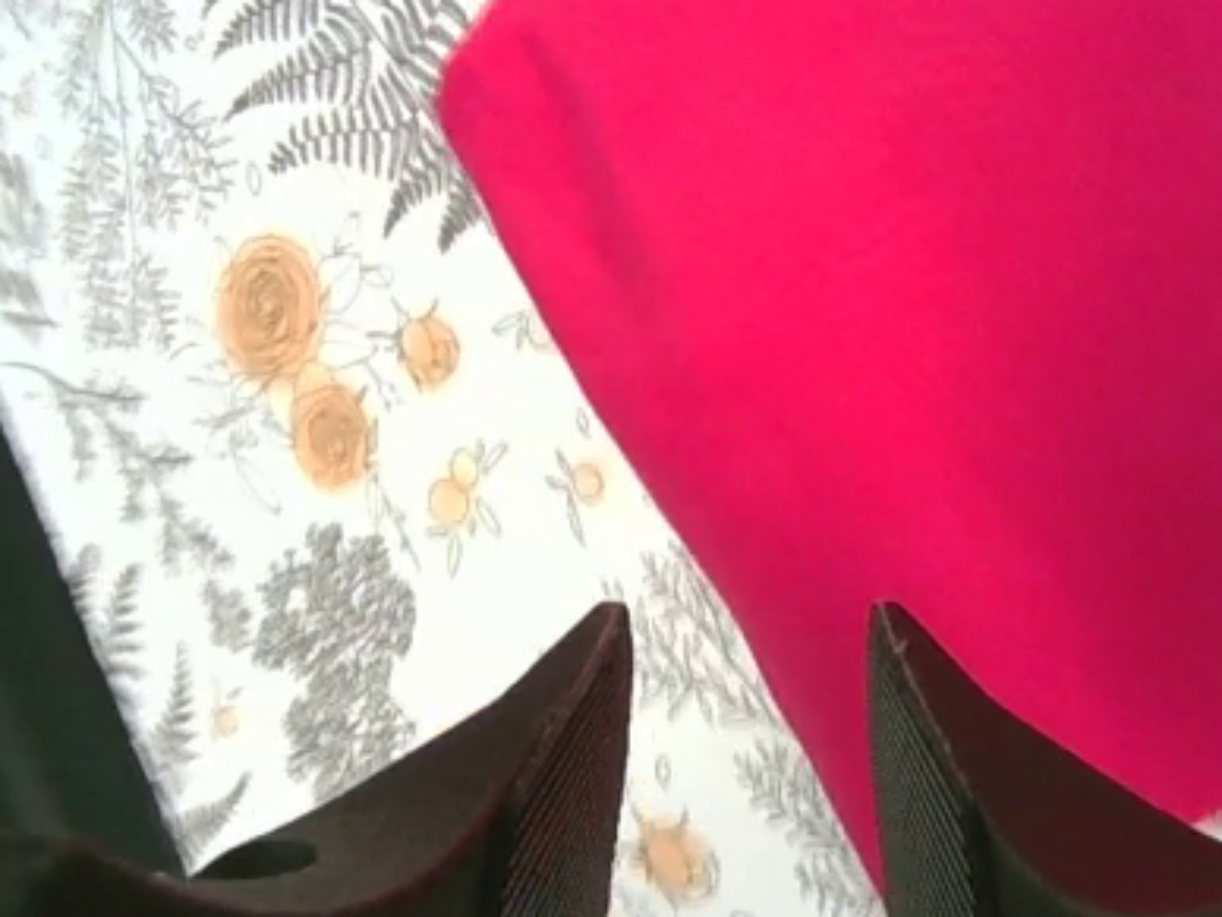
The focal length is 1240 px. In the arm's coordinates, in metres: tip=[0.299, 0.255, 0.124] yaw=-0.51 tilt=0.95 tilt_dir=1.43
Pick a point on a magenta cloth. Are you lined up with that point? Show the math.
Magenta cloth: pixel (1122, 187)
Going straight down, the gripper lands at: (976, 568)
Offset right in the image ≈ 0.026 m
Offset up in the image ≈ 0.070 m
Image right, in the arm's axes = (cos(yaw), sin(yaw)) = (cos(-0.51), sin(-0.51)) = (0.873, -0.488)
Image up, in the arm's axes = (-sin(yaw), cos(yaw)) = (0.488, 0.873)
Move = offset right × image right + offset up × image up = 0.026 × (0.873, -0.488) + 0.070 × (0.488, 0.873) = (0.057, 0.048) m
Goal = tip + move = (0.299, 0.255) + (0.057, 0.048) = (0.356, 0.303) m
Length of the move = √(0.057² + 0.048²) = 0.075 m
Lined up (within 0.02 m)? 0.075 ≥ 0.02, so no
